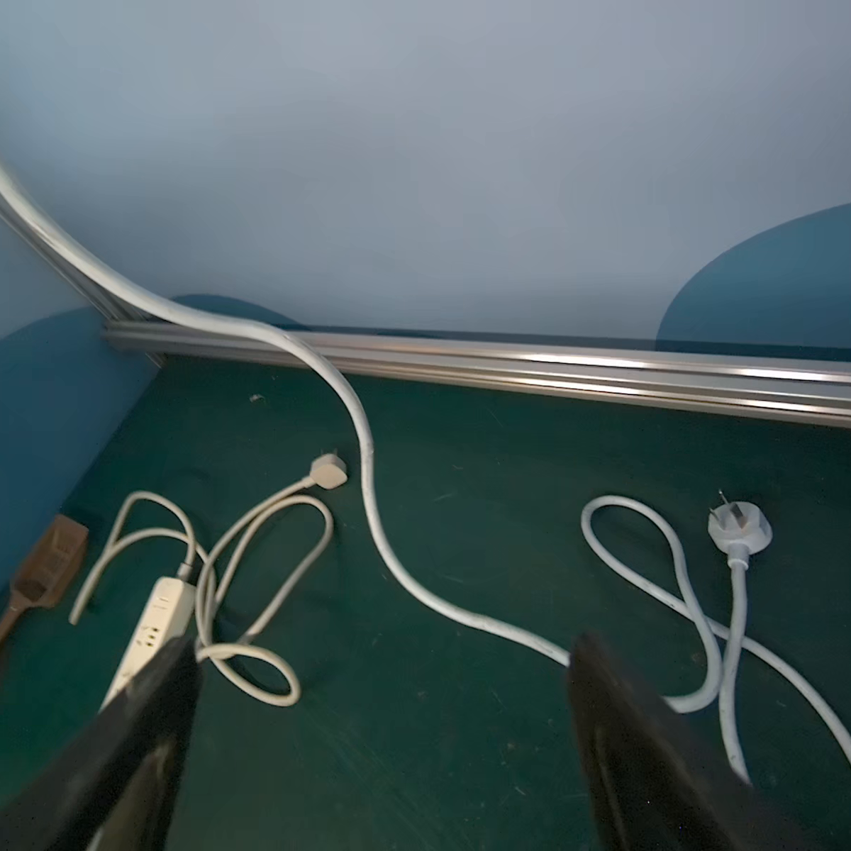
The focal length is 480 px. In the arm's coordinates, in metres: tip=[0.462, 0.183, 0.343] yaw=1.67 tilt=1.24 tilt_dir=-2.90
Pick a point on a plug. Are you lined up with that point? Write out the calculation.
Plug: pixel (738, 527)
Spot straight below the gripper: (563, 817)
Gap right in the picture: about 0.167 m
Gap up in the picture: about 0.152 m
Picture right, in the arm's axes = (cos(yaw), sin(yaw)) = (cos(1.67), sin(1.67)) = (-0.099, 0.995)
Picture up, in the arm's axes = (-sin(yaw), cos(yaw)) = (-0.995, -0.099)
Move = gap right * picture right + gap up * picture up = 0.167 * (-0.099, 0.995) + 0.152 * (-0.995, -0.099) = (-0.168, 0.151) m
Goal = tip + move = (0.462, 0.183) + (-0.168, 0.151) = (0.294, 0.334) m
Length of the move = sqrt((-0.168)^2 + 0.151^2) = 0.226 m
Lined up (within 0.02 m)? 0.226 >= 0.02, so no
